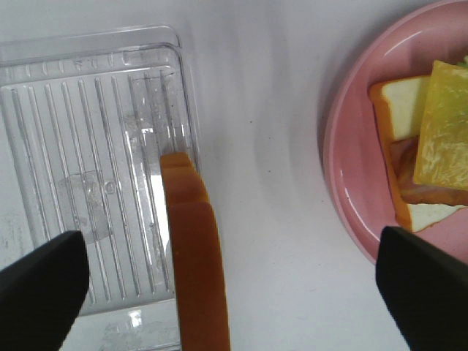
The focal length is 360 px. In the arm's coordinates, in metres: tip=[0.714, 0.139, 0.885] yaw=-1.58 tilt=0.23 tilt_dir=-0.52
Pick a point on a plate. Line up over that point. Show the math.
Plate: pixel (433, 33)
Where the gripper would land: (225, 230)
Error right in the picture ≈ 0.160 m
Error up in the picture ≈ 0.100 m
Picture right, in the arm's axes = (cos(yaw), sin(yaw)) = (cos(-1.58), sin(-1.58)) = (-0.009, -1.000)
Picture up, in the arm's axes = (-sin(yaw), cos(yaw)) = (1.000, -0.009)
Move = error right × picture right + error up × picture up = 0.160 × (-0.009, -1.000) + 0.100 × (1.000, -0.009) = (0.099, -0.161) m
New position = tip + move = (0.714, 0.139) + (0.099, -0.161) = (0.813, -0.022) m
Length of the move = √(0.099² + (-0.161)²) = 0.189 m
Lined up to begin with (within 0.02 m)? 0.189 ≥ 0.02, so no
